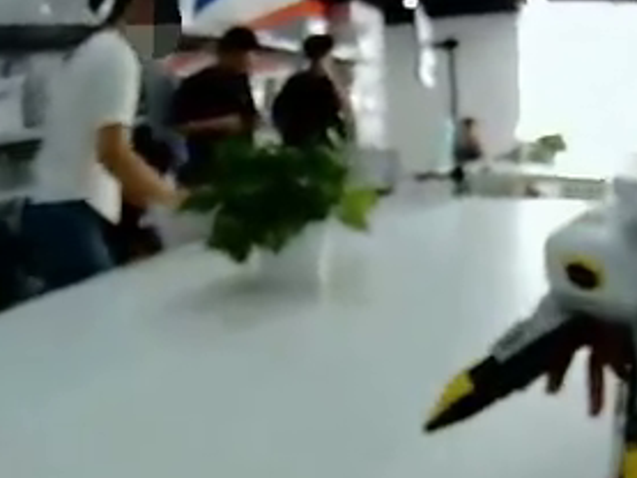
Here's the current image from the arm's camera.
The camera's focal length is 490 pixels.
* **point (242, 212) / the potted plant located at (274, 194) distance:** 7cm
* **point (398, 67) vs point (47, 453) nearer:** point (47, 453)
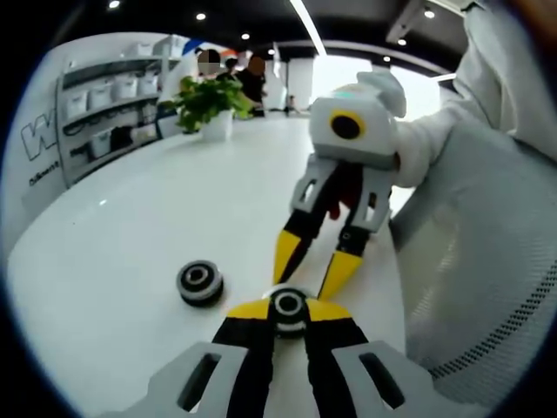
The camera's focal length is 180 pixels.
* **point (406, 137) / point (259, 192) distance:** 23cm
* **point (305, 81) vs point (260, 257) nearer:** point (260, 257)
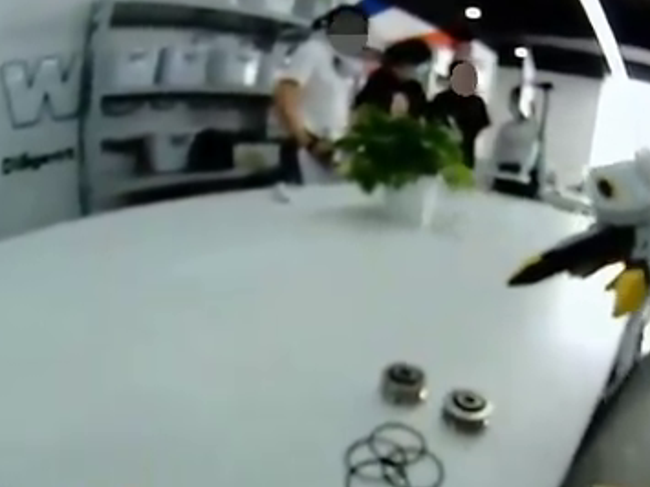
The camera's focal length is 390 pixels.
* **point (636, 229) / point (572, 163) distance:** 507cm
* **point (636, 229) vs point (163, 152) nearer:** point (636, 229)
